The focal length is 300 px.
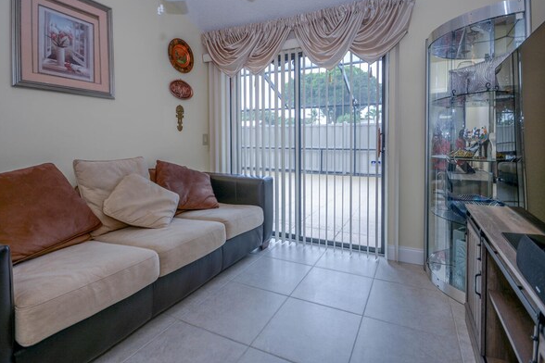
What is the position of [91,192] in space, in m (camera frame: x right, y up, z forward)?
(-1.26, -0.07, 2.08)

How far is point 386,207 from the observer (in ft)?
8.99

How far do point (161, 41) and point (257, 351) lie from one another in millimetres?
2745

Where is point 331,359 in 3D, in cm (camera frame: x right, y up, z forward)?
(28, -86, 149)

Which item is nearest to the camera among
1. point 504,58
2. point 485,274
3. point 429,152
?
point 485,274

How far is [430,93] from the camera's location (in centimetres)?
236

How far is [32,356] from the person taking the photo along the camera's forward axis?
1.17m

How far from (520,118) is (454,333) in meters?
1.20

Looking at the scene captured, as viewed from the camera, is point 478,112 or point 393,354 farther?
point 478,112

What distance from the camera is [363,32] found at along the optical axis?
2.57 metres

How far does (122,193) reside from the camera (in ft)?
6.92

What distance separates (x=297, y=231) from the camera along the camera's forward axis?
317cm

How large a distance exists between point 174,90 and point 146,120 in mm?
468

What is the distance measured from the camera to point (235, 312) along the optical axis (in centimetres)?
189

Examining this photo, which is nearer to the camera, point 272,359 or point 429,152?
point 272,359

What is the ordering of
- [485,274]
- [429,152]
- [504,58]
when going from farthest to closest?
1. [429,152]
2. [504,58]
3. [485,274]

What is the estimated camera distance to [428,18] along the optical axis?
2.46 metres

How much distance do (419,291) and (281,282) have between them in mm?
966

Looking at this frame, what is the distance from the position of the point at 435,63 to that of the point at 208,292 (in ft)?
7.81

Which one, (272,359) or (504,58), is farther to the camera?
(504,58)

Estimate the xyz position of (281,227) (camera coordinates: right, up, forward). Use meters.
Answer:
(0.09, -0.49, 3.25)

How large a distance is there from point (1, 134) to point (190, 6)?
2133mm

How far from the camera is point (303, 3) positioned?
274 cm
